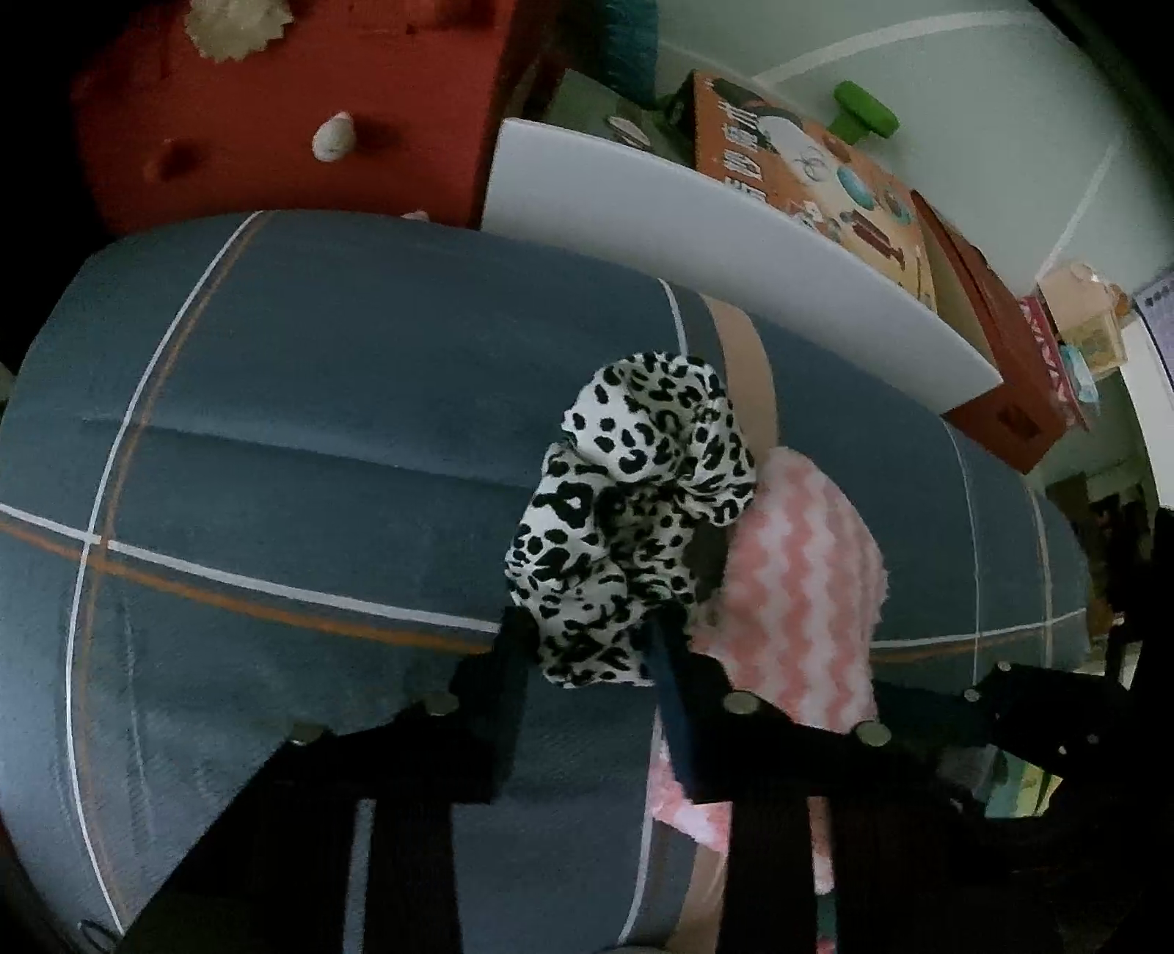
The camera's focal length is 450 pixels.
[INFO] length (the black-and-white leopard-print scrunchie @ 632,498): 4 inches
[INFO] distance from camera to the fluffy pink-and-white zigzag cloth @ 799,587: 5 inches
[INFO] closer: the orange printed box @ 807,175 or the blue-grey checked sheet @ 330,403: the blue-grey checked sheet
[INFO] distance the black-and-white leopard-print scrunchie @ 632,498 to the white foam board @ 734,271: 6 inches
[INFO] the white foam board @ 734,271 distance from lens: 8 inches
